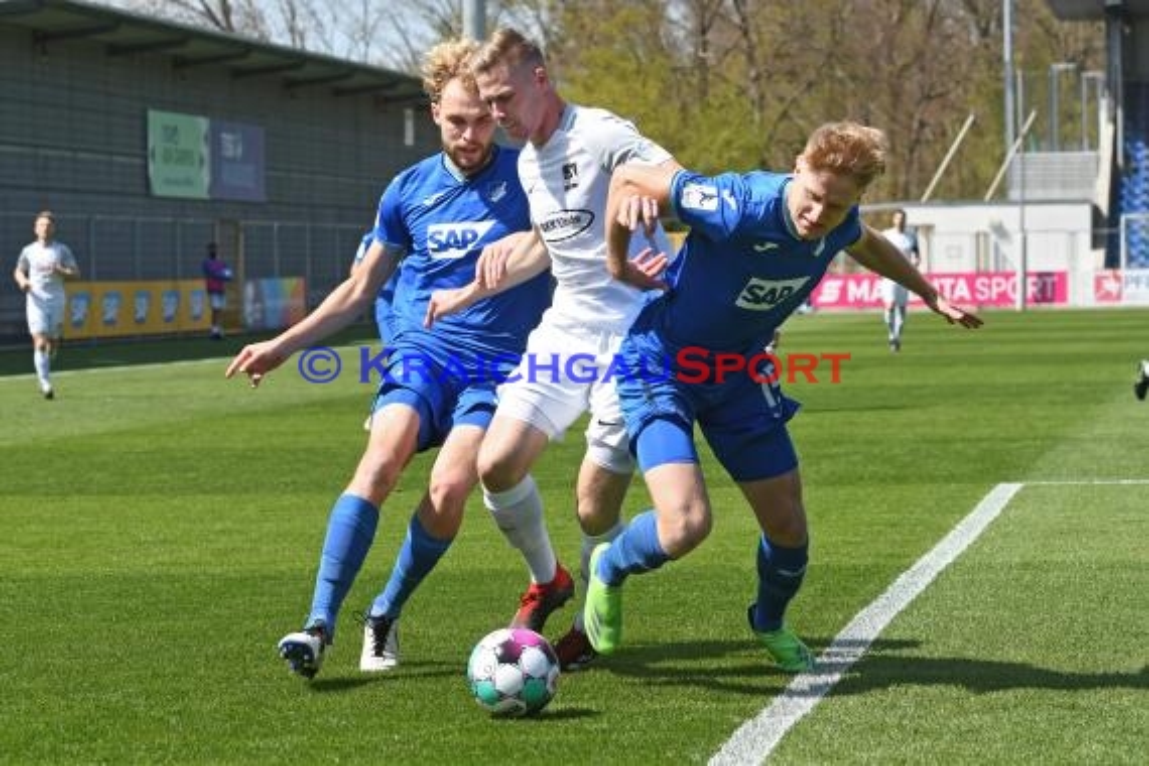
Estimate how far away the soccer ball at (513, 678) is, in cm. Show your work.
Opposite edges: (466, 672), (559, 672)
True span ≈ 28.0 cm
Apparent span = 559 - 466 = 93 px
Focal length ≈ 3590 px
Distance from the camera = focal length × true span / apparent span = 3590 × 28.0 / 93 = 1080.9 cm
